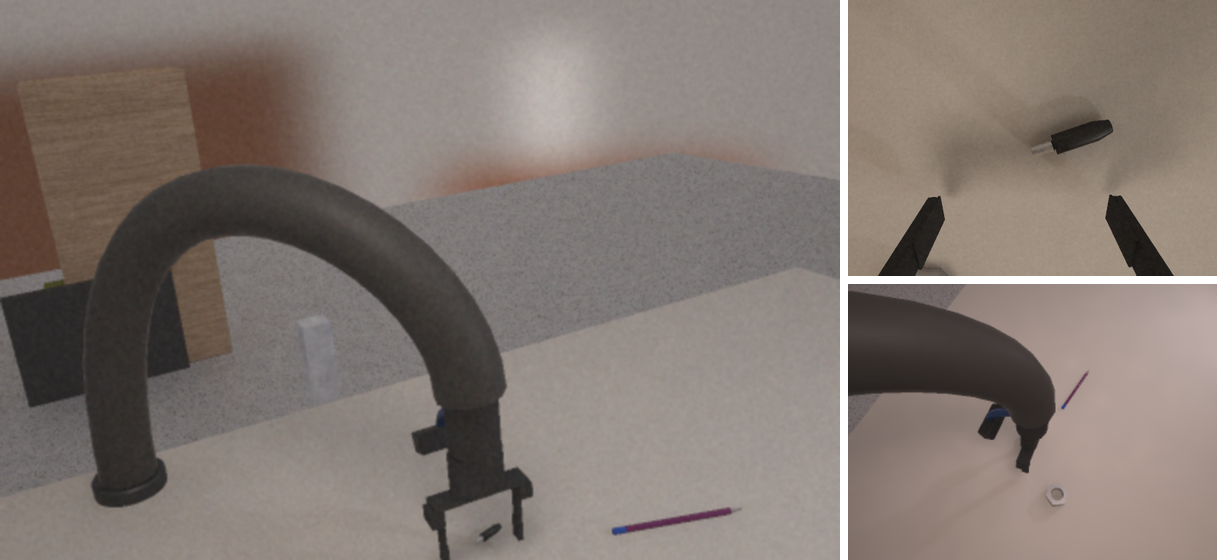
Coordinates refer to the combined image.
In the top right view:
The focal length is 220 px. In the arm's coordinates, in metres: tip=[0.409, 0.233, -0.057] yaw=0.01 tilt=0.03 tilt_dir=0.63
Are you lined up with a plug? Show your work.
Plug: at (1074, 138)
Where the gripper would land: (1024, 189)
Offset right in the picture ≈ 0.022 m
Offset up in the picture ≈ 0.033 m
Picture right, in the arm's axes = (cos(yaw), sin(yaw)) = (cos(0.01), sin(0.01)) = (1.000, 0.010)
Picture up, in the arm's axes = (-sin(yaw), cos(yaw)) = (-0.010, 1.000)
Move = offset right × picture right + offset up × picture up = 0.022 × (1.000, 0.010) + 0.033 × (-0.010, 1.000) = (0.022, 0.033) m
New position = tip + move = (0.409, 0.233) + (0.022, 0.033) = (0.431, 0.266) m
Length of the move = √(0.022² + 0.033²) = 0.040 m
Lined up (within 0.02 m)? 0.040 ≥ 0.02, so no
